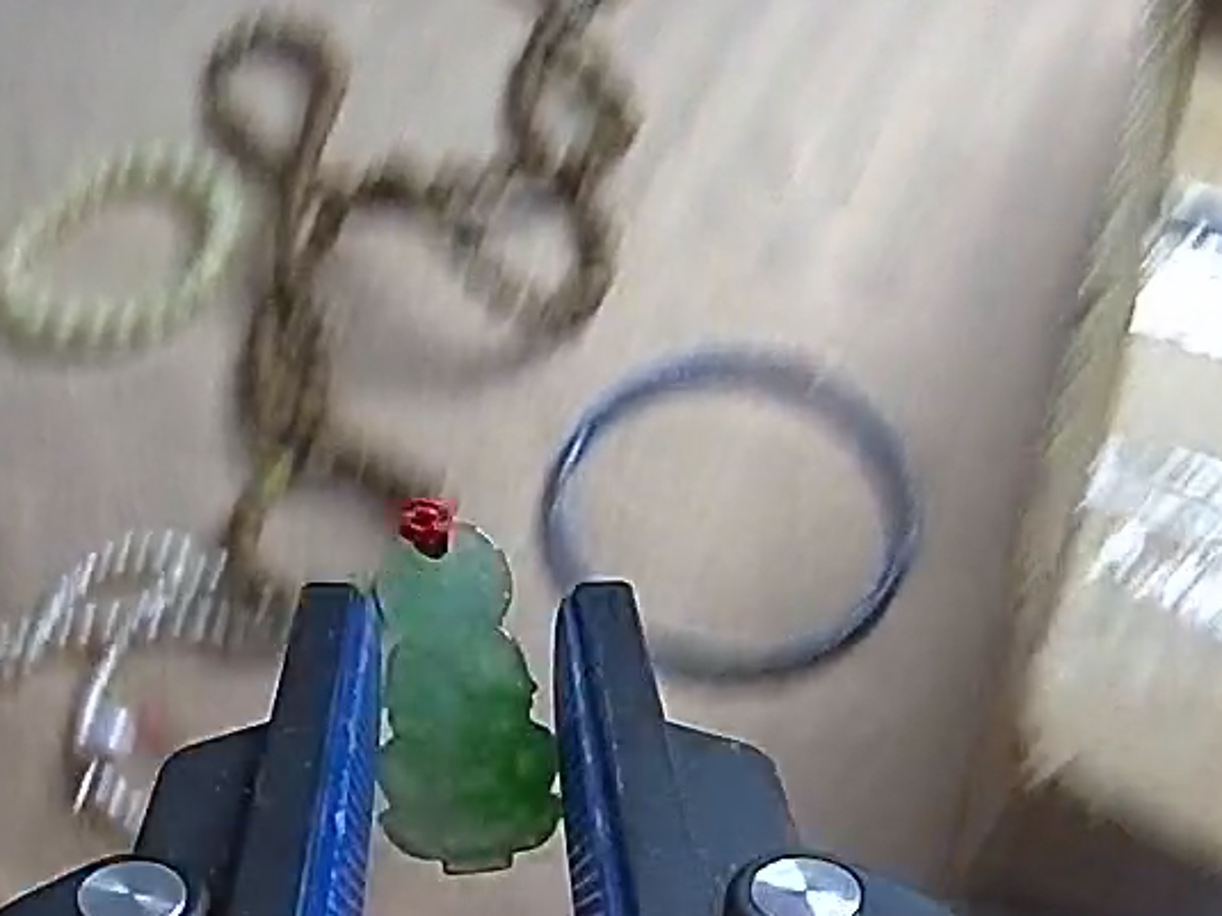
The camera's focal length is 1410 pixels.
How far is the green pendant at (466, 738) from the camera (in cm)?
12.7
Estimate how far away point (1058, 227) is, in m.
0.30
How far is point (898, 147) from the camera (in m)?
0.33
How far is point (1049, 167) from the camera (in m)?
0.32
